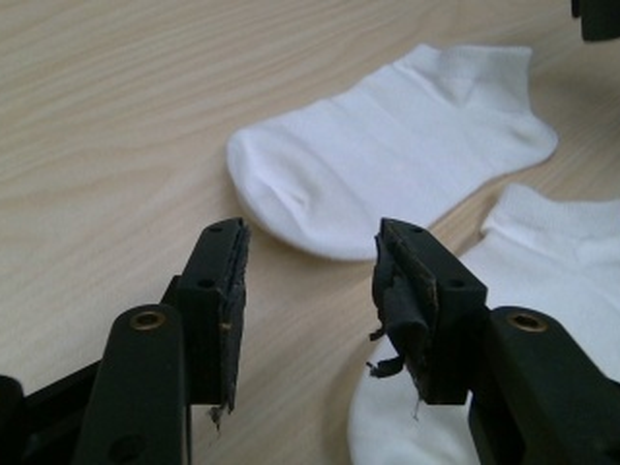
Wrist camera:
Prompt: Find the distance between the point at (x=16, y=109) and the point at (x=155, y=295). Measure in mm. No need to be exact.
Response: That's roughly 108 mm.

Prompt: Find the distance between the point at (x=146, y=231) and the point at (x=262, y=398). Measure in mm. No need to be exact.
Response: That's roughly 74 mm.

Prompt: Find the distance between the point at (x=454, y=159) and the point at (x=223, y=107). Measure in mm. No need to be exact.
Response: That's roughly 115 mm.

Prompt: Which one is deeper in the image, the point at (x=16, y=109) or the point at (x=413, y=266)?
Response: The point at (x=16, y=109) is the farther one.

